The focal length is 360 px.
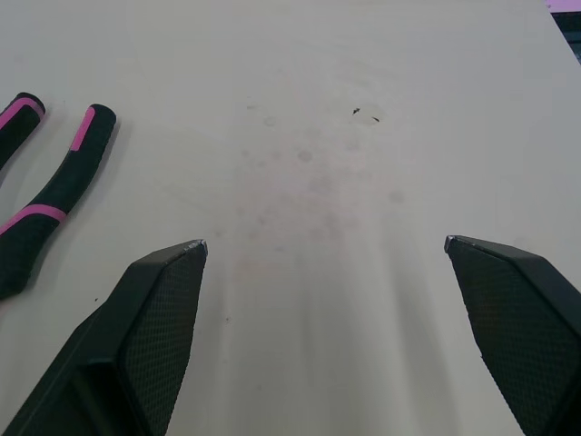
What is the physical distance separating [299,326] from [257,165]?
81mm

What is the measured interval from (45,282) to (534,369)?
167 millimetres

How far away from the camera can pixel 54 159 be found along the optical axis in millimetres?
176

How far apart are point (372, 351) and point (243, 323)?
0.165 ft

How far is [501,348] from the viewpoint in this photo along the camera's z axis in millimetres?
76

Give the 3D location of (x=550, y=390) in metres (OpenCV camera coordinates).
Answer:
(0.046, 0.030, 0.062)

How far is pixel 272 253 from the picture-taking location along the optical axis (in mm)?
155

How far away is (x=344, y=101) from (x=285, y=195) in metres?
0.070

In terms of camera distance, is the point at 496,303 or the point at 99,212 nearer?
the point at 496,303

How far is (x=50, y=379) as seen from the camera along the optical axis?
0.054 meters

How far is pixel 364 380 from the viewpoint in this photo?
0.423 ft

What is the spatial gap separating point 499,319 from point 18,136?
0.216 metres

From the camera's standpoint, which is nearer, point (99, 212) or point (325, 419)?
point (325, 419)

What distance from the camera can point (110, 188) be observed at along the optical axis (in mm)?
168

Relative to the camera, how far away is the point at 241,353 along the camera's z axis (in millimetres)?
133

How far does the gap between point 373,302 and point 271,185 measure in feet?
0.234

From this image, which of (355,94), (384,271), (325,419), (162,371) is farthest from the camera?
(355,94)

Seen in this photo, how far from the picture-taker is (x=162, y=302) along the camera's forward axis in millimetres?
70

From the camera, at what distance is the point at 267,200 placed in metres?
0.168

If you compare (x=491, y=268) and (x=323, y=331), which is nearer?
(x=491, y=268)

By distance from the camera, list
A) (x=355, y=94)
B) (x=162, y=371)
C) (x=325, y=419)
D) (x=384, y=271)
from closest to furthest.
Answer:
(x=162, y=371), (x=325, y=419), (x=384, y=271), (x=355, y=94)

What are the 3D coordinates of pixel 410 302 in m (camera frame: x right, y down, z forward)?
(0.048, 0.034, 0.143)

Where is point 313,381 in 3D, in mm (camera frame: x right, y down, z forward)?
(8, 59, 129)
